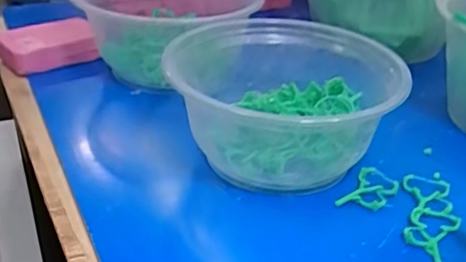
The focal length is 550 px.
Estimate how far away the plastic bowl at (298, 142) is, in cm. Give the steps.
Endpoints: (165, 77), (411, 77)
Real size ≈ 14.9 cm
Size in the image = 411 − 165 = 246 px
Depth = focal length × real size / size in the image = 550 × 14.9 / 246 = 33.3 cm
